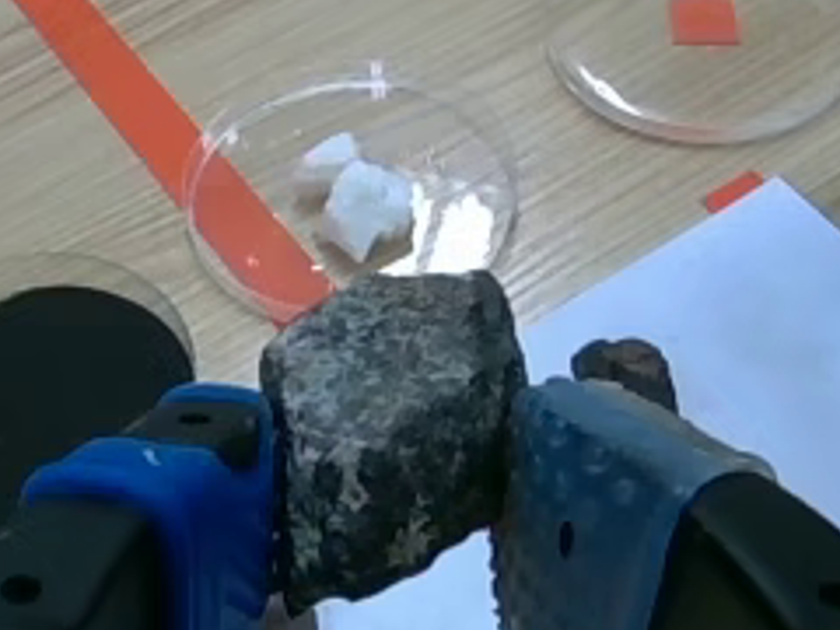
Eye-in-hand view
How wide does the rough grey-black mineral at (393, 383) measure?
That'd be about 2.5 centimetres.
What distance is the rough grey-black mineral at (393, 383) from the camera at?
Maybe 14.3 centimetres.
